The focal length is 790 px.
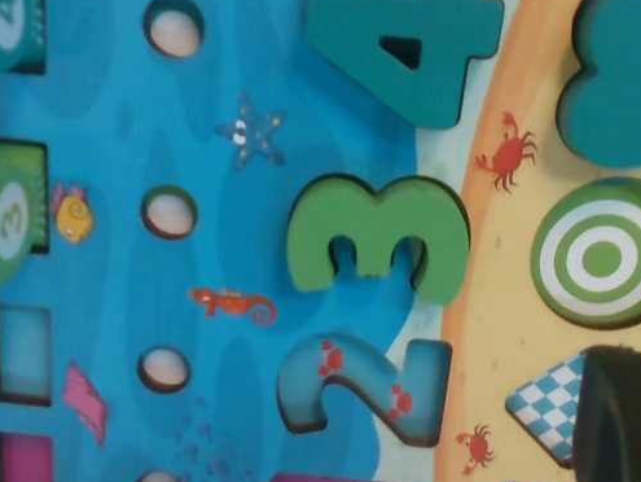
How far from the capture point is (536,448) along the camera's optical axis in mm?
189

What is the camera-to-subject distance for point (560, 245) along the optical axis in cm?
17.2

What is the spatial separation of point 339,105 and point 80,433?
0.100 m

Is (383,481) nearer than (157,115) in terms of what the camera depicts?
No

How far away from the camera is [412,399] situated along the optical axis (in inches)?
7.20

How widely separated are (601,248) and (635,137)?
0.094 feet

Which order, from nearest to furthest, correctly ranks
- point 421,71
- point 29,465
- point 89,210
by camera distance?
1. point 421,71
2. point 89,210
3. point 29,465

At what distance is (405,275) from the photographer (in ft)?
0.563

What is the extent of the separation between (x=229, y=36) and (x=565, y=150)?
0.073 m

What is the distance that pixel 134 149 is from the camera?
167 millimetres

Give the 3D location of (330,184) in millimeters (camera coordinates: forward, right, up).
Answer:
(162, 2, 12)

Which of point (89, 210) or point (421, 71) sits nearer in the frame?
point (421, 71)

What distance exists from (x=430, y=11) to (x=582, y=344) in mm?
83

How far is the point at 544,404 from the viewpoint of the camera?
0.185 metres

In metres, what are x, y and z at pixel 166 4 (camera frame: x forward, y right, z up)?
(0.159, -0.031, 0.047)

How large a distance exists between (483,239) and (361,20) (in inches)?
2.09

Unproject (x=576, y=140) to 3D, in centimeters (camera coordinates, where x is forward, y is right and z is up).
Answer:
(15.7, 5.2, 2.0)

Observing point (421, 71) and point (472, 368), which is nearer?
point (421, 71)

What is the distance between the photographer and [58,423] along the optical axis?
0.625 feet

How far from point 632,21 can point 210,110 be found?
85 mm

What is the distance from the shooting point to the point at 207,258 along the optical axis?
0.570 feet

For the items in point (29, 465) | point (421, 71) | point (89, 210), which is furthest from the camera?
point (29, 465)

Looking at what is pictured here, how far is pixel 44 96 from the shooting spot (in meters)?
0.165
